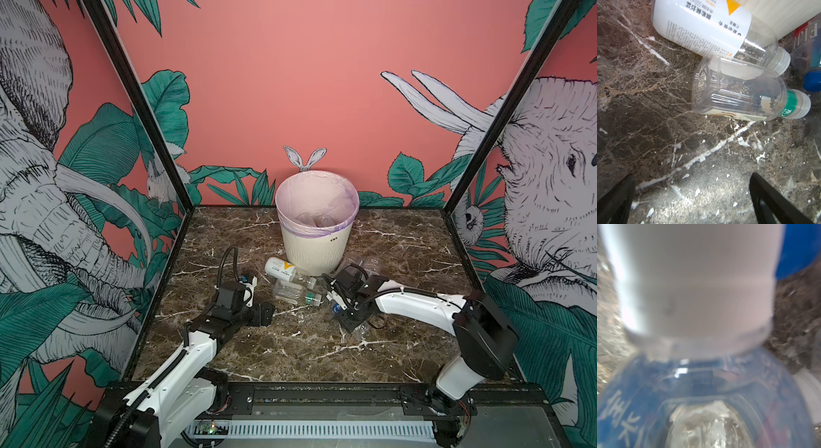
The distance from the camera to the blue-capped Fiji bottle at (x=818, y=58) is 20.6 cm.
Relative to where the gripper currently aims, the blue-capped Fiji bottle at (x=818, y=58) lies 21.1 cm right and 6.4 cm up.
